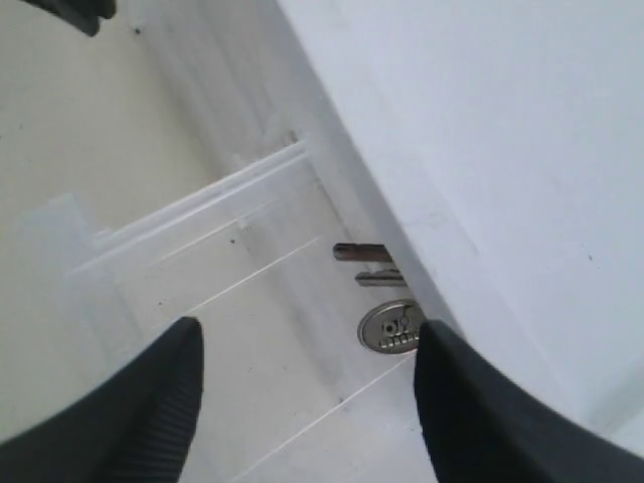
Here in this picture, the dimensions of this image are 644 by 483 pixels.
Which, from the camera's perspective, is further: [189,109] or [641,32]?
[189,109]

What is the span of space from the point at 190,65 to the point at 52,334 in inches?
8.19

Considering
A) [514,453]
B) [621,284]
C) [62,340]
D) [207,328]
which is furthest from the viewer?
[62,340]

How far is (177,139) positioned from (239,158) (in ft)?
0.161

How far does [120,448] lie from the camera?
6.7 cm

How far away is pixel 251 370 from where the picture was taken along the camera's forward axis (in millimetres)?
359

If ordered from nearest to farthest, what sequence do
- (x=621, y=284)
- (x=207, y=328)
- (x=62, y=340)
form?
(x=207, y=328), (x=621, y=284), (x=62, y=340)

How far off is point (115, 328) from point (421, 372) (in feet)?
0.941

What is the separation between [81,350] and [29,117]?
170 mm

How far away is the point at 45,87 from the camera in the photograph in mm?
367

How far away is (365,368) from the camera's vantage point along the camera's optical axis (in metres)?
0.382

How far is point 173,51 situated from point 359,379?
0.284 m

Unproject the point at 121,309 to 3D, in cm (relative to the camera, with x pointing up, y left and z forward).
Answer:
(-6.1, 13.8, 34.5)

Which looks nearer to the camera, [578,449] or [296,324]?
[578,449]

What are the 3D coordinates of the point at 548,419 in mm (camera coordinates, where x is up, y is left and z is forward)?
(-30, -35, 77)

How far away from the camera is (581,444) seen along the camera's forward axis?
7.1 centimetres

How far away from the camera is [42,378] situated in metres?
0.324

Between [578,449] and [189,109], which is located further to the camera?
[189,109]

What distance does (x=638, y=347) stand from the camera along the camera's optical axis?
18.2 centimetres

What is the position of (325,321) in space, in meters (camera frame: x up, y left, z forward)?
(-0.077, -0.004, 0.382)

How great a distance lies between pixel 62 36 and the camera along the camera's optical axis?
0.378m

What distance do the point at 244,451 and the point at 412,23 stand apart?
0.295m

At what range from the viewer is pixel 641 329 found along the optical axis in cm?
18.4
